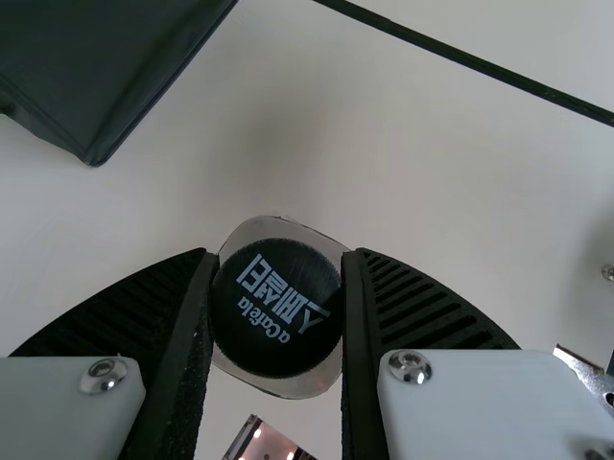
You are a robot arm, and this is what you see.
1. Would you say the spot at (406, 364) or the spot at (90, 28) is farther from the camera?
The spot at (90, 28)
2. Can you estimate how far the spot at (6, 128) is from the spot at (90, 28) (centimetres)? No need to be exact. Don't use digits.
Sixteen centimetres
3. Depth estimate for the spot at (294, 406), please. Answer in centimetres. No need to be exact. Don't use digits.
Twenty-eight centimetres
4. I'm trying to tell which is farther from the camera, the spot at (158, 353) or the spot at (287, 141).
The spot at (287, 141)
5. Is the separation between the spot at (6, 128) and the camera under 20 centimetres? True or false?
False
